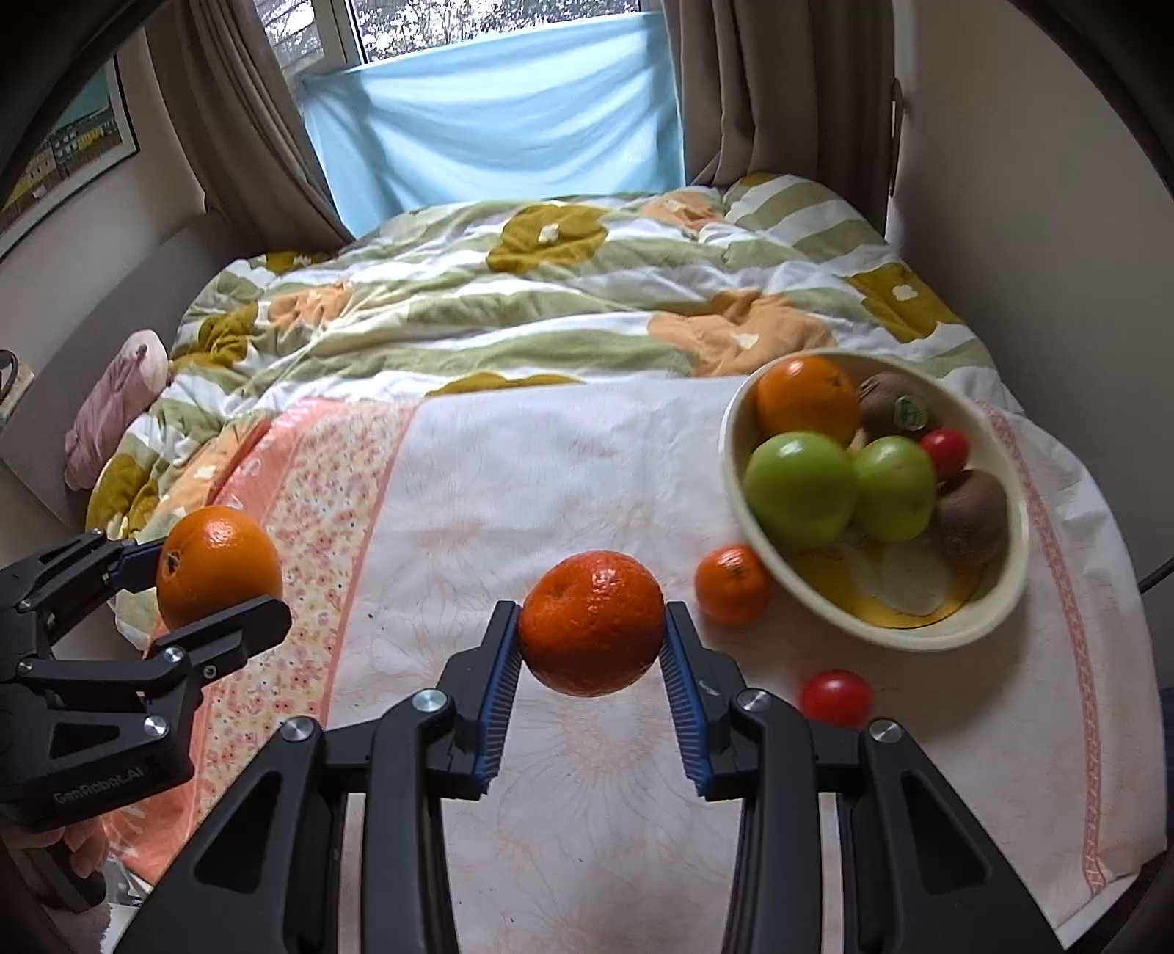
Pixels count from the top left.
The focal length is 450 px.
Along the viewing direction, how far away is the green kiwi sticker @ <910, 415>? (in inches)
I'd estimate 8.0 in.
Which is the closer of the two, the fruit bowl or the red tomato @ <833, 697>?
Closer: the red tomato
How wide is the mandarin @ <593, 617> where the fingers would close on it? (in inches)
Around 1.4 in, I'd say.
